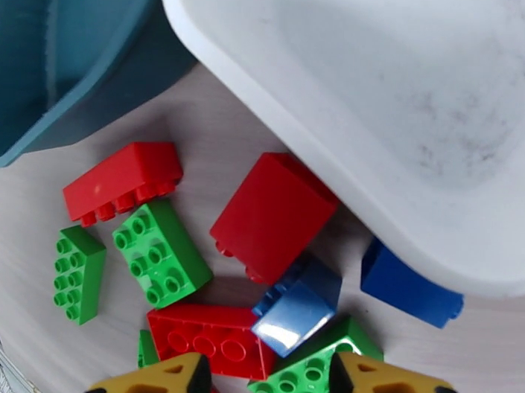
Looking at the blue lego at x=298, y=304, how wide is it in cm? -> Best guess: 2.4 centimetres.
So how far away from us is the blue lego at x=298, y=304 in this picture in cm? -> Looks like 11.1 centimetres.
